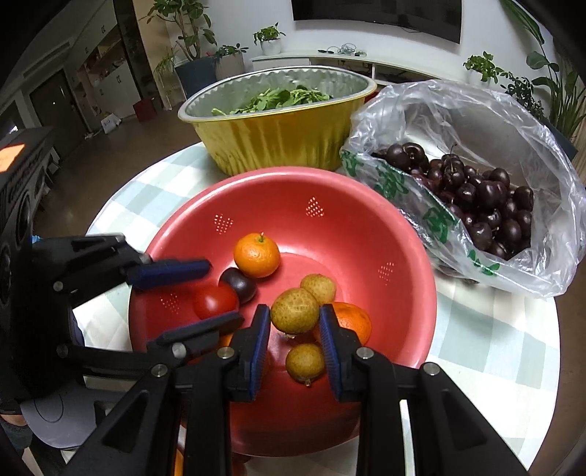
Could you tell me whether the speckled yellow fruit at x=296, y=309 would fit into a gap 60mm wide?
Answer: Yes
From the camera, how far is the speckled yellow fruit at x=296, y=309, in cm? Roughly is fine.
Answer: 11
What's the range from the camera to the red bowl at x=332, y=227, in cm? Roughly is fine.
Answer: 18
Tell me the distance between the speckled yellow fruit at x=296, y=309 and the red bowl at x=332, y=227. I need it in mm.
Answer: 89
